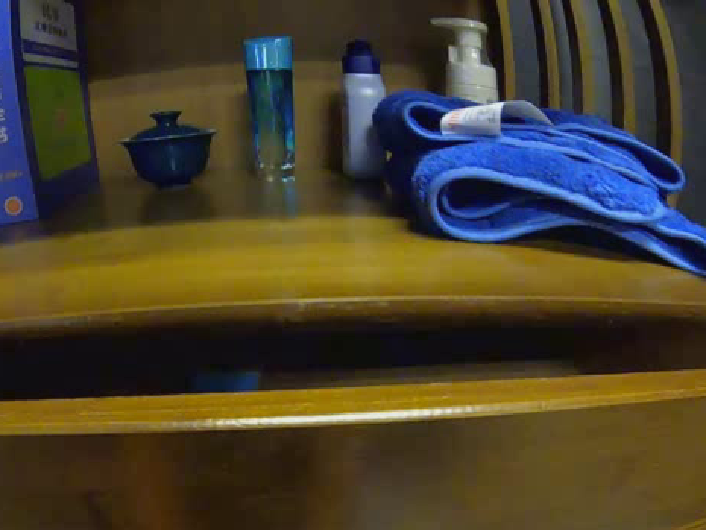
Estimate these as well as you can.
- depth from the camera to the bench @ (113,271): 18.1 cm
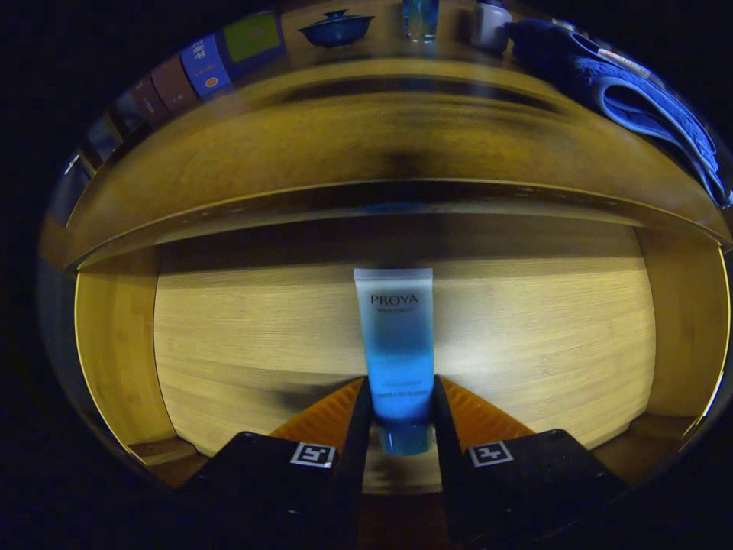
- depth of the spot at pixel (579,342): 12.1 cm
